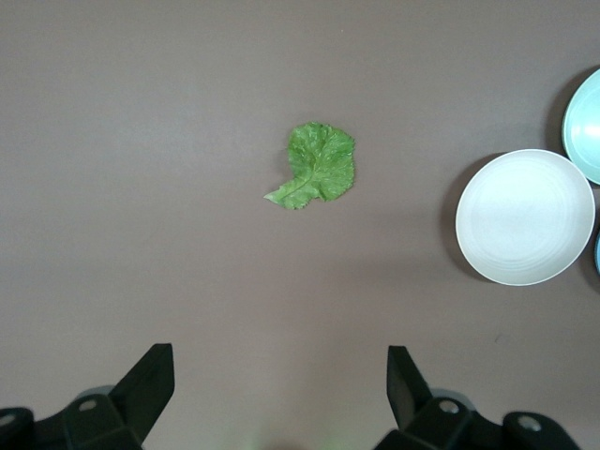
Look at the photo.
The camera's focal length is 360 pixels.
Tell me if the lettuce near [316, 166] is nearer to the camera than 100 cm.
Answer:
Yes
Let me know the depth of the point at [387, 427]. Measure in centimeters. Digits only.
Answer:
68.4
need distance the lettuce near [316, 166] to the point at [290, 109]
Measure in centimeters. Digits only.
Answer:
10.3
Give the depth of the point at [54, 382] relative to the camera. Measure in centimeters. Digits only.
Answer:
67.9
How far is the point at [117, 173] away from the point at [387, 427] (centimeters)? Digits only.
Answer:
67.2
how far is it the point at [54, 382] to the point at [142, 373]
Measure in centimeters. Digits only.
Answer:
73.2
Camera-to-point at [19, 344] range (centimeters)? Digits only.
Answer:
66.7
Need the closer of the point at [142, 373] and the point at [367, 401] to the camera.
Answer:
point at [142, 373]
